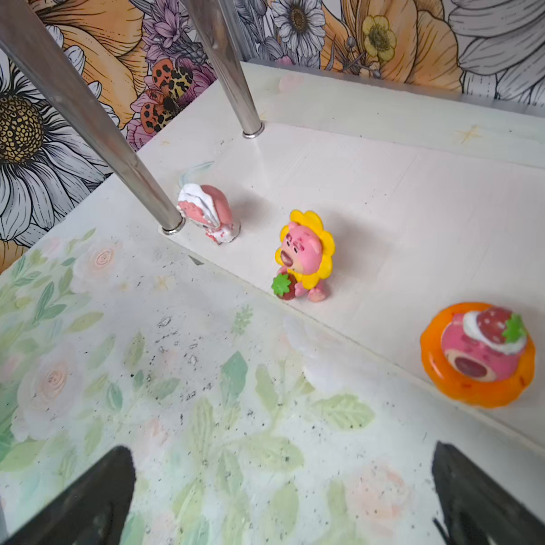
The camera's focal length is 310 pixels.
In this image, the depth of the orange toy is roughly 6.0 in.
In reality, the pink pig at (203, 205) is 1.4 in wide.
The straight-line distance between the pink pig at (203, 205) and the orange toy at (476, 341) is 8.9 in.
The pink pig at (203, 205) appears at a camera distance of 10.8 in.
